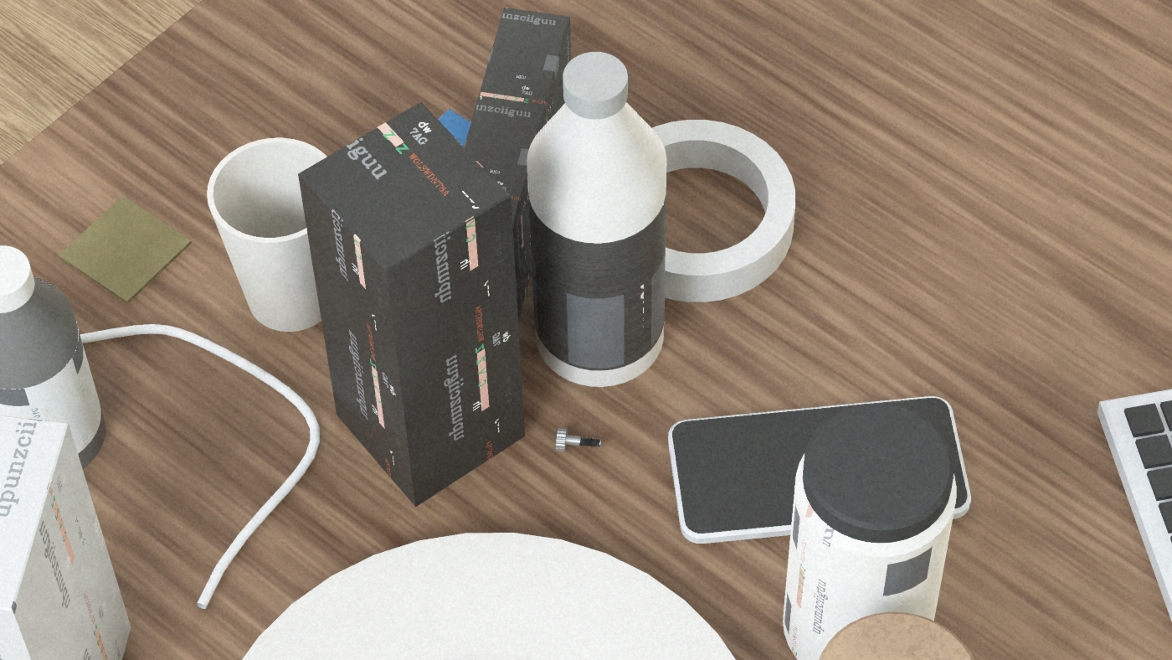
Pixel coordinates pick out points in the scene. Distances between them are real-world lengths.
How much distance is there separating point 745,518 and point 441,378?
173 mm

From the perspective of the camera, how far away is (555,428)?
142.0 cm

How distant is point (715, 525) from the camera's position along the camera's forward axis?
1.376 m

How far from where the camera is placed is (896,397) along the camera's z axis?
1.428m

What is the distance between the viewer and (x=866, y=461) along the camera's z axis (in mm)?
1228

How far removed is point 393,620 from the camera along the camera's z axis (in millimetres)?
1344

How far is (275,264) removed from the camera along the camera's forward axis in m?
1.395

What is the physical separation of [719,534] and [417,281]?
226 millimetres

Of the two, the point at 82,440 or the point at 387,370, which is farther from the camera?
the point at 82,440

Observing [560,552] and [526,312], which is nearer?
[560,552]

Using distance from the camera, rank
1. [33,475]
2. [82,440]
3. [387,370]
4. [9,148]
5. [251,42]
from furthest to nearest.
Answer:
1. [9,148]
2. [251,42]
3. [82,440]
4. [387,370]
5. [33,475]

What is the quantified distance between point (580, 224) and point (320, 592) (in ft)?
0.715

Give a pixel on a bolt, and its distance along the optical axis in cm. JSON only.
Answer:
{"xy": [573, 440], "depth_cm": 140.6}

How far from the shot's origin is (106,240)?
1489 mm

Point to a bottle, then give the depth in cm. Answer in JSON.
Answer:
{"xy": [598, 229], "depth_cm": 132.3}

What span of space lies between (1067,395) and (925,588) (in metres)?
0.205

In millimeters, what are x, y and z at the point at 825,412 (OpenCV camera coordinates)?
(122, 42, 1413)

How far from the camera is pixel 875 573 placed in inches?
48.62

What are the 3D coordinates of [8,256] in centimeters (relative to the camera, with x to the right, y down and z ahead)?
(-27.3, -3.5, 131.0)
